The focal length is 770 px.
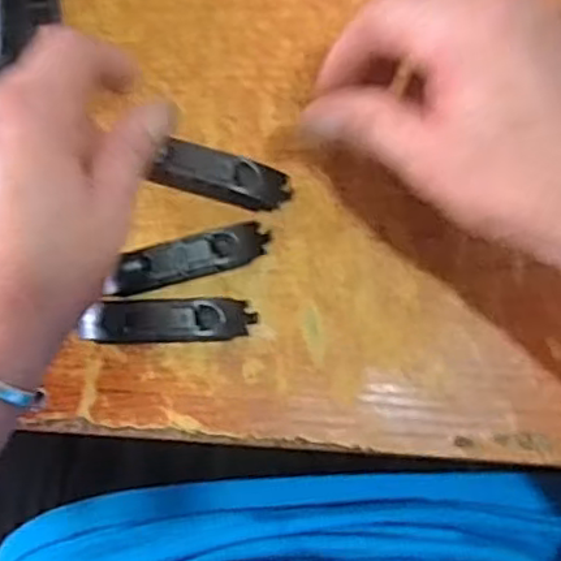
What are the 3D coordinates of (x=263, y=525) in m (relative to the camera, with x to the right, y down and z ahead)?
(-0.010, 0.130, 0.405)

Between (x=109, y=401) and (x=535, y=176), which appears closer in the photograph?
(x=535, y=176)

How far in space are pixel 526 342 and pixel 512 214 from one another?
100mm

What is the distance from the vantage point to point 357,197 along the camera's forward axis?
0.356 m

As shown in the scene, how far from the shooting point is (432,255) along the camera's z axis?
14.07 inches

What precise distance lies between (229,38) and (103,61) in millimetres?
90

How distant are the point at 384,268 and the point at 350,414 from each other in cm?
6.7

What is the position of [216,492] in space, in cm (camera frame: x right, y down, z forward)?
(-3.6, 11.8, 41.9)

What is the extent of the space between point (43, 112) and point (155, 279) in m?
0.098

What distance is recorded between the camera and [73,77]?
0.266 meters

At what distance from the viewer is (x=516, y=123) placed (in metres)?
0.263

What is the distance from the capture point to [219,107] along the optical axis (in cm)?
35.5

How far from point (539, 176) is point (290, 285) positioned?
0.392 ft

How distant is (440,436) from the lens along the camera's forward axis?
1.142 feet

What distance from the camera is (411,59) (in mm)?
285

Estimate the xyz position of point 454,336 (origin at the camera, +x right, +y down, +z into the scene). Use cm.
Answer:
(7.5, 2.5, 35.3)

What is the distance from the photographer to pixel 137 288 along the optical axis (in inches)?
12.86

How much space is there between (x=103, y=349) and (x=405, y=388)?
0.135 m

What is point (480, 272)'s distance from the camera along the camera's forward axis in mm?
358
